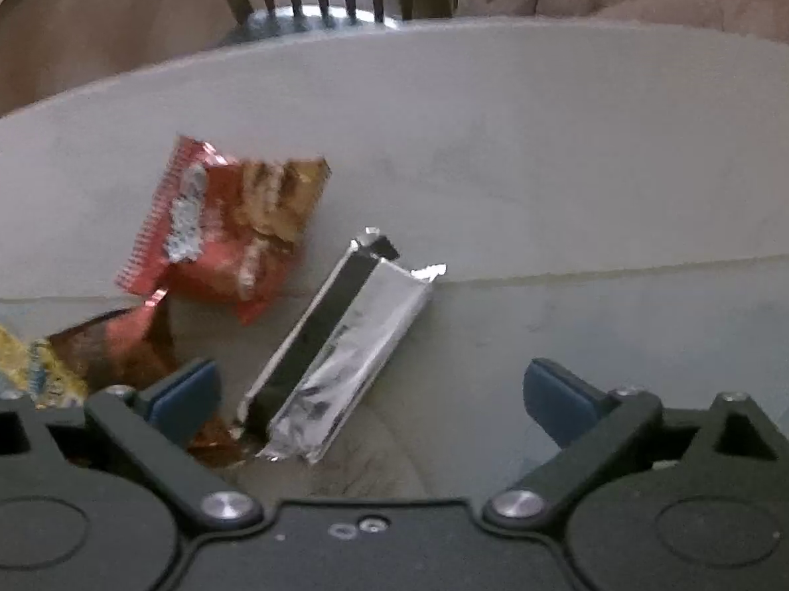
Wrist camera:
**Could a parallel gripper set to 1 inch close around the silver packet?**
no

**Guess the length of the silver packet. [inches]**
about 4.6 inches

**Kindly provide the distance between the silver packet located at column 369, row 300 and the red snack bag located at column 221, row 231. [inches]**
about 3.4 inches

